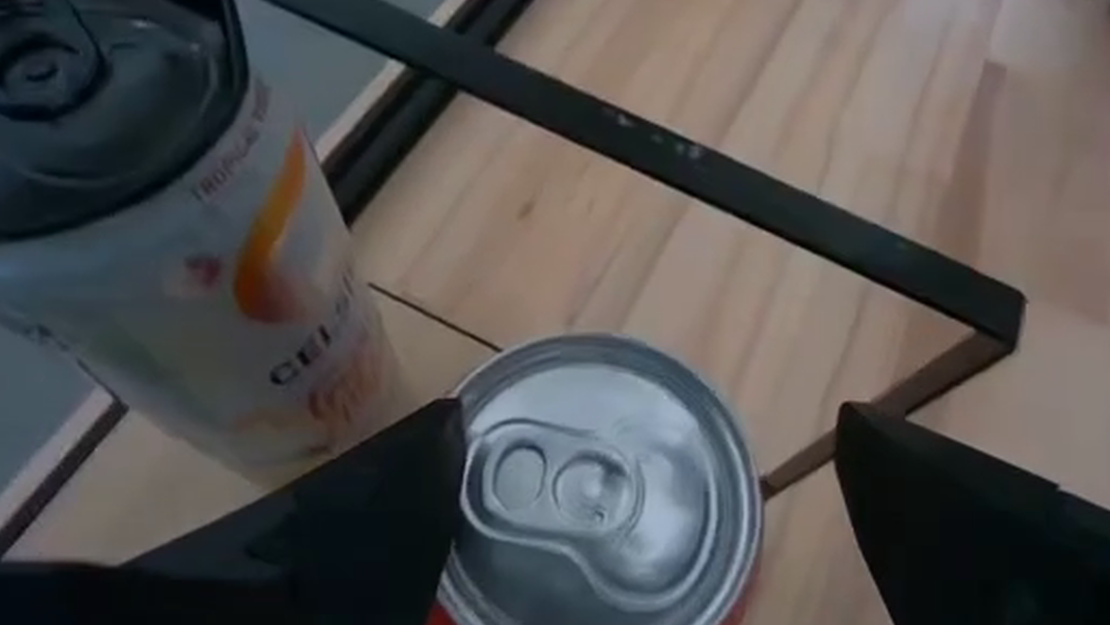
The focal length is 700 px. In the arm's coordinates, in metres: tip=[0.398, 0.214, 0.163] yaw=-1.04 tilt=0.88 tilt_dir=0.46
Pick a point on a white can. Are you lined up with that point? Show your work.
White can: at (143, 205)
Where the gripper would land if it went straight down: (663, 443)
Error right in the picture: about -0.070 m
Error up in the picture: about 0.018 m
Picture right, in the arm's axes = (cos(yaw), sin(yaw)) = (cos(-1.04), sin(-1.04)) = (0.506, -0.862)
Picture up, in the arm's axes = (-sin(yaw), cos(yaw)) = (0.862, 0.506)
Move = error right * picture right + error up * picture up = -0.070 * (0.506, -0.862) + 0.018 * (0.862, 0.506) = (-0.020, 0.069) m
New position = tip + move = (0.398, 0.214) + (-0.020, 0.069) = (0.378, 0.283) m
Length of the move = sqrt((-0.020)^2 + 0.069^2) = 0.072 m
Lined up (within 0.02 m)? 0.072 >= 0.02, so no
